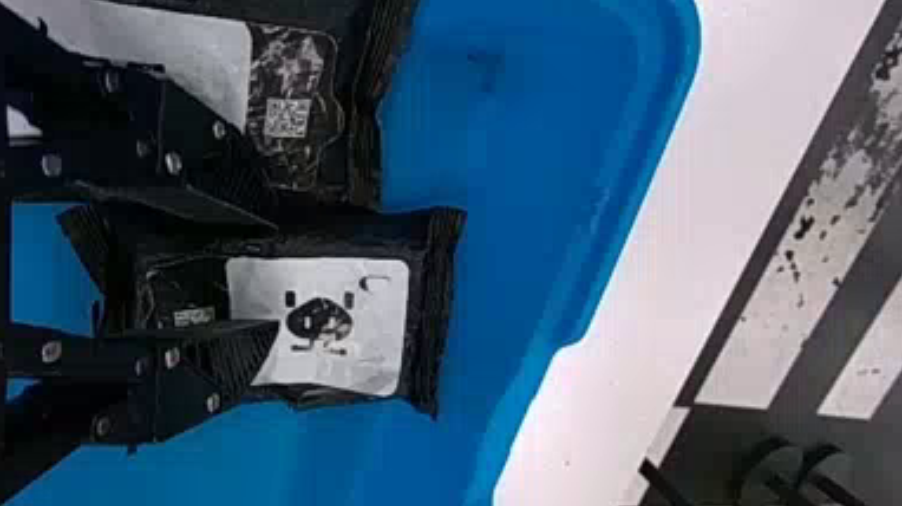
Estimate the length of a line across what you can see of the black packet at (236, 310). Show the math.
Actual span ≈ 11.9 cm
Opposite edges: (106, 309), (446, 312)
Span in the image = √((446 - 106)² + (312 - 309)²) = 340 px
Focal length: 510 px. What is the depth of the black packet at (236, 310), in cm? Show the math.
Depth = focal length · actual span / span in the image = 510 · 11.9 / 340 = 17.9 cm
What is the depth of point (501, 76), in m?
0.20
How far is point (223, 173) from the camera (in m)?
0.15
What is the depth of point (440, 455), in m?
0.22
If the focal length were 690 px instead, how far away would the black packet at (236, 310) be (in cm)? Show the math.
Depth = focal length · actual span / span in the image = 690 · 11.9 / 340 = 24.1 cm
